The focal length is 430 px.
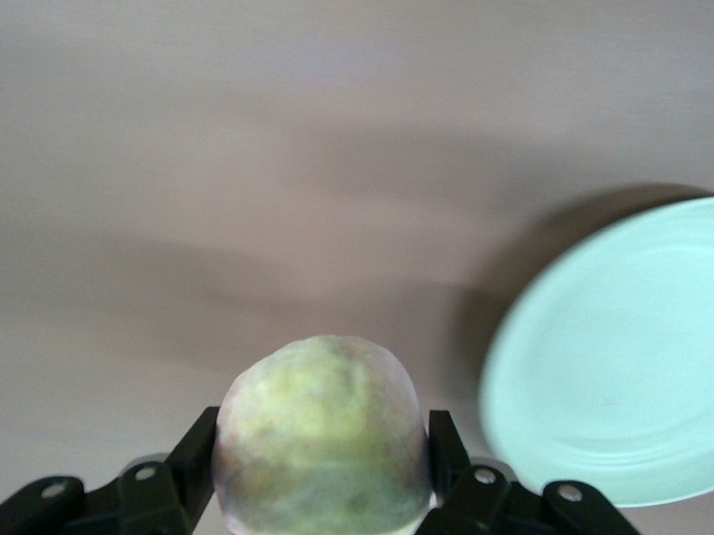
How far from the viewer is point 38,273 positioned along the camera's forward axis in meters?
0.244

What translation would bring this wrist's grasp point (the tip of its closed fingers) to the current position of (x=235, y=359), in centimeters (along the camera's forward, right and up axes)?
(10.7, -6.7, 0.3)

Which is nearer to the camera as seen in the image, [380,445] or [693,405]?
[380,445]

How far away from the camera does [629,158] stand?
0.746 feet

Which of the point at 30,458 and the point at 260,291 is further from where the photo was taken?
the point at 30,458

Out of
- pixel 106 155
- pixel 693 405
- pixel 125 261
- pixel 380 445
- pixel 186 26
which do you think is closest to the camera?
pixel 380 445

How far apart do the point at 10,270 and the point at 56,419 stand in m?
0.109

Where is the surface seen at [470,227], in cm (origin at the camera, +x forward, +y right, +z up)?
(24.1, 6.2, 2.3)

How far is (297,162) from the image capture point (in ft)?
0.735

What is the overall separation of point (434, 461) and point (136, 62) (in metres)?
0.216

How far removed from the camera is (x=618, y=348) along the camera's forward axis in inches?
10.63

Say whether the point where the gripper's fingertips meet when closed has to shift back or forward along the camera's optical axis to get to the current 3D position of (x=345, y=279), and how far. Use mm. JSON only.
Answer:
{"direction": "forward", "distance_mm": 87}

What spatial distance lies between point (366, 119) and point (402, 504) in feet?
0.563

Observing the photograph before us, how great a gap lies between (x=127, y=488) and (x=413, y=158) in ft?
0.606

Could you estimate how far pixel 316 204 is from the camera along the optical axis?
0.766 ft

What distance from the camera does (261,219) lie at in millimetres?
236

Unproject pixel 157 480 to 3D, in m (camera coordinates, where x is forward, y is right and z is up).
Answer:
(0.108, -0.051, -0.054)

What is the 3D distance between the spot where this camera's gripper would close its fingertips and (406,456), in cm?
4.9

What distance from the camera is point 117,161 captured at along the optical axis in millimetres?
221

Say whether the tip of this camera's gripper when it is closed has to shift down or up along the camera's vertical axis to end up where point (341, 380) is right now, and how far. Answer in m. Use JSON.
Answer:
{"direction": "up", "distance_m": 0.027}

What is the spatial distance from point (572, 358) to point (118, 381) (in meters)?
0.290

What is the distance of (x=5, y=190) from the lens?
22.5 centimetres

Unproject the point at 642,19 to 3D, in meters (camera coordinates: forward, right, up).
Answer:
(0.202, 0.133, 0.118)

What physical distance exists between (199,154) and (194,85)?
0.033 metres

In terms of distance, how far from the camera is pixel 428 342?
0.269 m

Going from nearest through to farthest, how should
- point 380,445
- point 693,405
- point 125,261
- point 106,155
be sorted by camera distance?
point 380,445, point 106,155, point 125,261, point 693,405

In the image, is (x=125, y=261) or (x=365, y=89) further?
(x=125, y=261)
